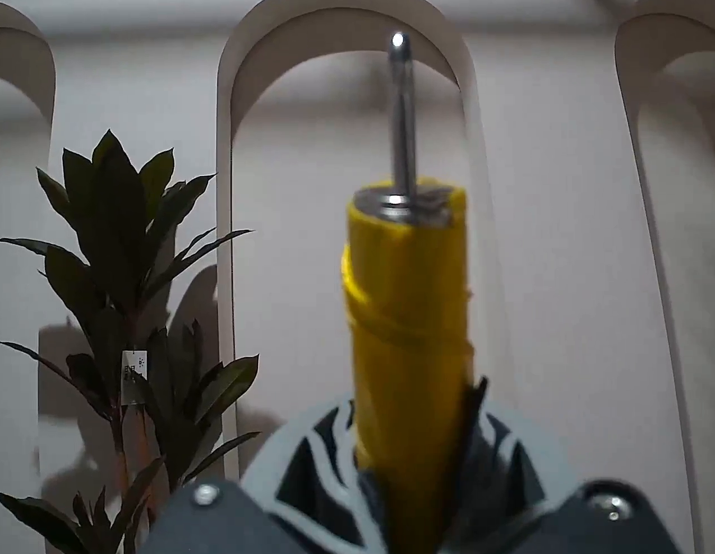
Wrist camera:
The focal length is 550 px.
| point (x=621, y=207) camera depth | 62.7 inches. |
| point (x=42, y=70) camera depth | 70.6 inches. |
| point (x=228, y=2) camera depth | 65.2 inches. |
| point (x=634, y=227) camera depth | 62.4 inches. |
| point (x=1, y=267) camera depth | 66.2 inches. |
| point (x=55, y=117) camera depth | 62.0 inches. |
